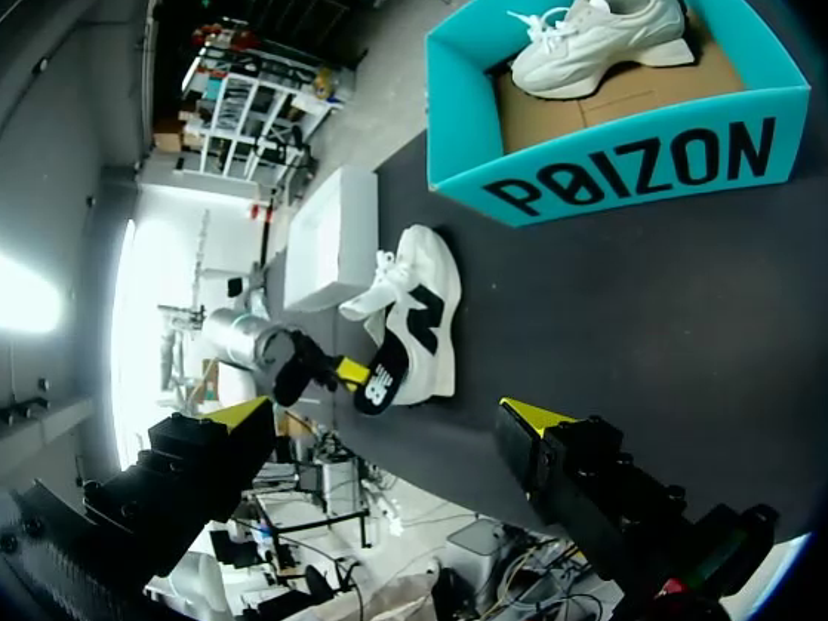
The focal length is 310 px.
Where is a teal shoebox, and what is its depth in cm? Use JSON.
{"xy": [624, 147], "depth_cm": 17.3}
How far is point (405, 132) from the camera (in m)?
2.042
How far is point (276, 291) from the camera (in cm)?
140.0
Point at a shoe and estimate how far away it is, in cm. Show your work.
Pixel: (409, 306)
Opposite edges: (379, 254), (454, 385)
Span in the image = sqrt((454 - 379)^2 + (385 - 254)^2) = 151 px
True span: about 24.0 cm
Distance = focal length * true span / span in the image = 310 * 24.0 / 151 = 49.3 cm
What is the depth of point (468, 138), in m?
0.368
